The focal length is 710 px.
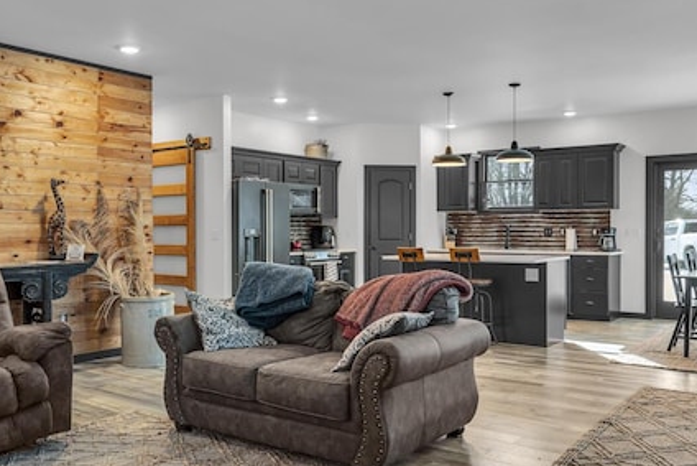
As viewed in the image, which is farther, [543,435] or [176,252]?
[176,252]

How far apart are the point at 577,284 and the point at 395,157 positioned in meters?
3.00

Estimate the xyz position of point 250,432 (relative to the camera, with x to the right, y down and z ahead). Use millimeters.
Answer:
(-519, 1054, 3721)

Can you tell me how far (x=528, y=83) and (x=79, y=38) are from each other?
171 inches

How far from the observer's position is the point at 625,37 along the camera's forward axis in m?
5.66

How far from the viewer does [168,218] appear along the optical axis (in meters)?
8.09

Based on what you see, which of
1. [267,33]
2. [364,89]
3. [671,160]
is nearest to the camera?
[267,33]

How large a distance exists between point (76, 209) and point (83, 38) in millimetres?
1439

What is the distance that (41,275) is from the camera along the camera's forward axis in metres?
5.23

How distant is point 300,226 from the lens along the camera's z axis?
32.4 feet

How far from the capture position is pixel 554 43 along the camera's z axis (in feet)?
19.1

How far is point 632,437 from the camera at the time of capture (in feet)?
13.1

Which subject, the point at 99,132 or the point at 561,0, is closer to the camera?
the point at 561,0

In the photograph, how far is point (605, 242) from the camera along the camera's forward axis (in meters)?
9.33

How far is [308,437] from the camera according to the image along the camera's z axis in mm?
3489

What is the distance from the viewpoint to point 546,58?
6.33m

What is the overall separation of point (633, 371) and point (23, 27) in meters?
5.40

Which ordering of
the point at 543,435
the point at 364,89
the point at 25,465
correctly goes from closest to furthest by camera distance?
the point at 25,465 → the point at 543,435 → the point at 364,89

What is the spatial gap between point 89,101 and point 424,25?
2.96m

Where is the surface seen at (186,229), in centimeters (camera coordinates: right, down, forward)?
(-182, -4, 790)

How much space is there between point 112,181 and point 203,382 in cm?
302

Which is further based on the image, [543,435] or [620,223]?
[620,223]

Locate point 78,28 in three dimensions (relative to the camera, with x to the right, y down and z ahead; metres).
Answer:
(-1.98, -1.49, 5.15)
